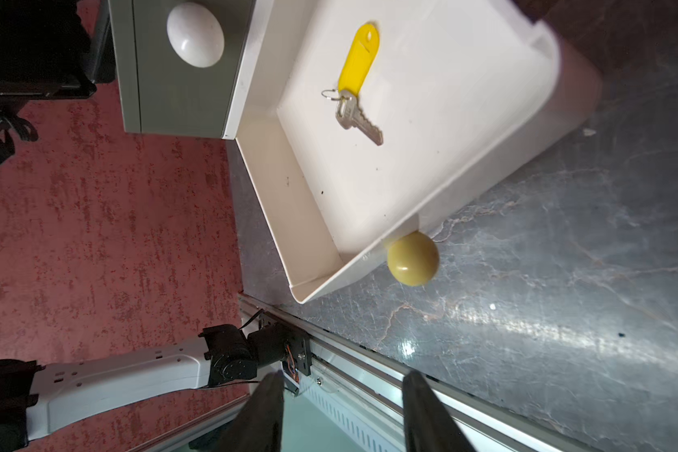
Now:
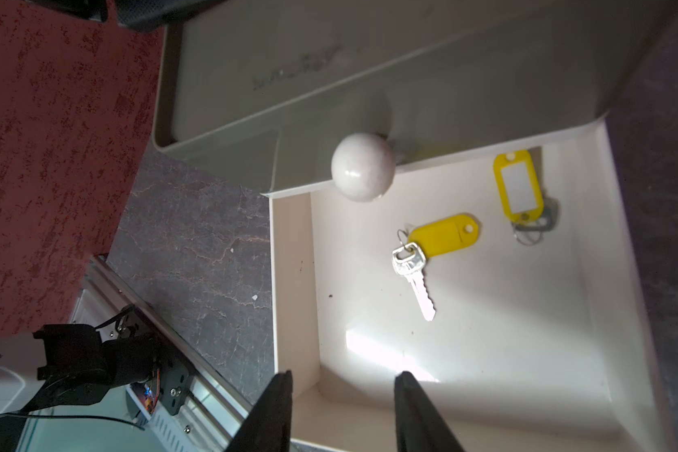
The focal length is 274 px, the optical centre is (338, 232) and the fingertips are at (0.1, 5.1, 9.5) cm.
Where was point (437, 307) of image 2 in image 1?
[381, 129]
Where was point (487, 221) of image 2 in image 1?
[377, 14]
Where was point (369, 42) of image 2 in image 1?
out of view
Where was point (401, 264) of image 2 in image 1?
[344, 118]
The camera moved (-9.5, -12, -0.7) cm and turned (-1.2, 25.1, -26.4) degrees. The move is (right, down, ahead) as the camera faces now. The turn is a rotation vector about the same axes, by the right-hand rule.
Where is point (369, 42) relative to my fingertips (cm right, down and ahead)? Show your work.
Same point in image 1: out of view, so can't triangulate
Depth ~ 9.4 cm
Right of the camera ~ 1.1 cm
Down from the camera ~ -6.1 cm
From the fingertips = (right, down, depth) - fingertips = (1.1, -6.1, 9.4) - (0.1, 5.1, 9.5) = (1.0, -11.2, -0.1) cm
Between the fingers? no
